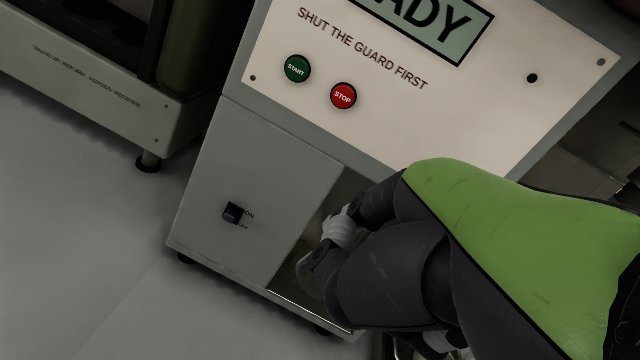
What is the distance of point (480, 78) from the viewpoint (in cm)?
30.3

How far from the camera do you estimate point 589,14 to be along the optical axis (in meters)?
0.268

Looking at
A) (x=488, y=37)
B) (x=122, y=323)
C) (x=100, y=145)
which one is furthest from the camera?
(x=100, y=145)

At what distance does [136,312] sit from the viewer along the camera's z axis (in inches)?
16.72

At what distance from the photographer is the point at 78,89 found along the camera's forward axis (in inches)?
21.31

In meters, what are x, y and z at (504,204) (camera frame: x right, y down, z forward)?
(0.040, 0.005, 0.076)

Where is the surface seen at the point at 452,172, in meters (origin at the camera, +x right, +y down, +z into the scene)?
(0.041, -0.002, 0.108)

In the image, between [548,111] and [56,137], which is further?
[56,137]

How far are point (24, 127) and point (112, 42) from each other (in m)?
0.212

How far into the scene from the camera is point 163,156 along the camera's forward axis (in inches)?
22.49

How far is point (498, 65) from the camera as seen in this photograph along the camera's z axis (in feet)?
0.970

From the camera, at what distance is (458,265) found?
75 millimetres

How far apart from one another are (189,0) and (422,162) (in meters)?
0.437

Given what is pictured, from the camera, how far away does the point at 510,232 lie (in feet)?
0.224

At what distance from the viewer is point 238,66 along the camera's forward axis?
340 millimetres

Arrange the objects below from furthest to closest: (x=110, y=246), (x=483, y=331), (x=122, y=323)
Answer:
(x=110, y=246) > (x=122, y=323) > (x=483, y=331)

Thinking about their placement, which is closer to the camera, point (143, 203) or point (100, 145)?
point (143, 203)

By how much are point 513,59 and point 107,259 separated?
51.2 cm

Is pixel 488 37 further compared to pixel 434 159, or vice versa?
pixel 488 37

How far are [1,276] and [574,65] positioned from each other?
0.602 meters

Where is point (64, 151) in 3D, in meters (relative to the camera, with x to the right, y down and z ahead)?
(-0.407, -0.045, 0.557)

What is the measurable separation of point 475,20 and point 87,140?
614 millimetres

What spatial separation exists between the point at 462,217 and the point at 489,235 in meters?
0.012
